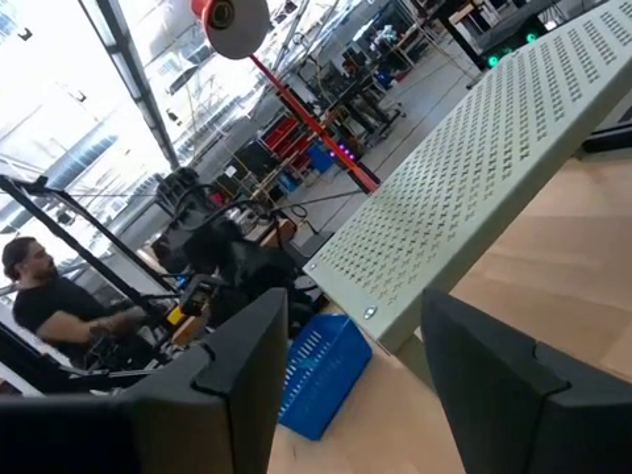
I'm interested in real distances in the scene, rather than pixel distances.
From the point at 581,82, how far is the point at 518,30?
3427 millimetres

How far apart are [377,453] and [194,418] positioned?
0.38 meters

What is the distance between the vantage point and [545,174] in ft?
0.74

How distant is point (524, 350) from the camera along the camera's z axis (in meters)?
0.07

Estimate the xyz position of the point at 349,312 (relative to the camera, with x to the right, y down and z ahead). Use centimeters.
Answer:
(2.1, 4.8, 27.1)

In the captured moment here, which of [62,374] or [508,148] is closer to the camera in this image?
[508,148]

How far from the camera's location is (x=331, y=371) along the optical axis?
48.3cm

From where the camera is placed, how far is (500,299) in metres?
0.42

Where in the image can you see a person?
[52,310]

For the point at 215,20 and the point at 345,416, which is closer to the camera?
the point at 345,416

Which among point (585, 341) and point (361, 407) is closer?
point (585, 341)

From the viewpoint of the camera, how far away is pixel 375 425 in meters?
0.42

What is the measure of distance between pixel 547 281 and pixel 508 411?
37.5 centimetres

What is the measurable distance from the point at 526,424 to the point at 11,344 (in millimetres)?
816

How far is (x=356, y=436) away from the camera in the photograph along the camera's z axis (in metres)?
0.43

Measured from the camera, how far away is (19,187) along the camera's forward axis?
1.94 meters

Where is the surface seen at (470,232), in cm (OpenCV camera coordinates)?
(8.2, -0.3, 22.5)

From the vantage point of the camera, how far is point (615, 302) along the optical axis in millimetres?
317
